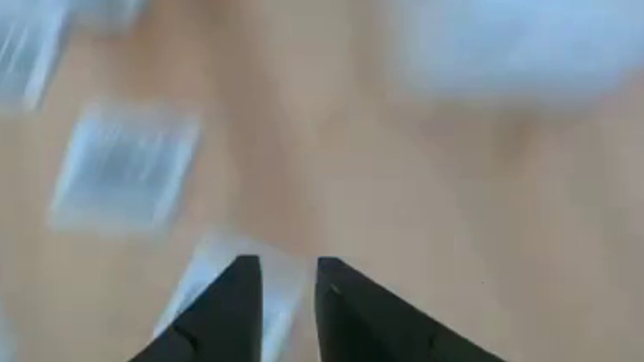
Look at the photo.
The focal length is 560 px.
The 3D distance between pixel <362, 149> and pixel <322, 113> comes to 2.7 cm.
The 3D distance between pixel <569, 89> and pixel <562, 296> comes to 11.5 cm.
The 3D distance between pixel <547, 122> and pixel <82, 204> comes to 23.4 cm.
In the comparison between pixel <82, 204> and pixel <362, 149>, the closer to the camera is pixel <82, 204>.
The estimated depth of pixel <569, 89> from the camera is 31.6 cm.
